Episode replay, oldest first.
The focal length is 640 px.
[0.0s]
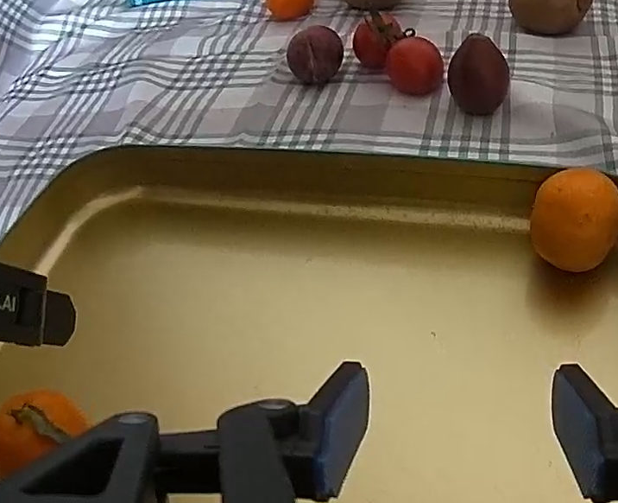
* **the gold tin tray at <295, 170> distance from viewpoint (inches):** 12.5
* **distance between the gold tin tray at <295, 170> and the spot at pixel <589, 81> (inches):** 7.3
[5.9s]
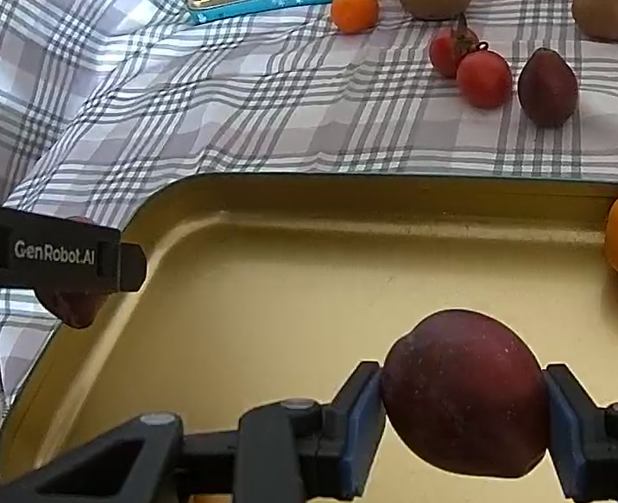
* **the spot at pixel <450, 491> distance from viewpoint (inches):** 9.3
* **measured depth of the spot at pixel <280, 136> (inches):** 16.8
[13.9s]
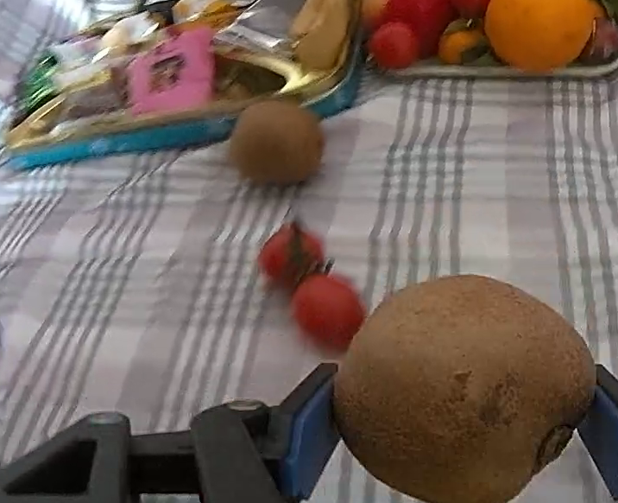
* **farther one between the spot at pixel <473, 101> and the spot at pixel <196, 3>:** spot at pixel <196, 3>
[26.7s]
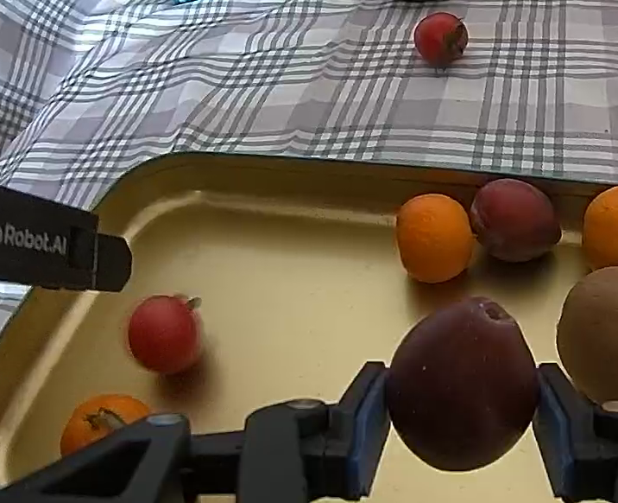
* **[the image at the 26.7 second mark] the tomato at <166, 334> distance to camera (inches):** 10.5
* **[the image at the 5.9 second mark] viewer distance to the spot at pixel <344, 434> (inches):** 4.1
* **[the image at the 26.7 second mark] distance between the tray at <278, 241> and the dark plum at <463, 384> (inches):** 8.7
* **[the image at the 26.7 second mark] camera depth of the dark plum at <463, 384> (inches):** 4.5
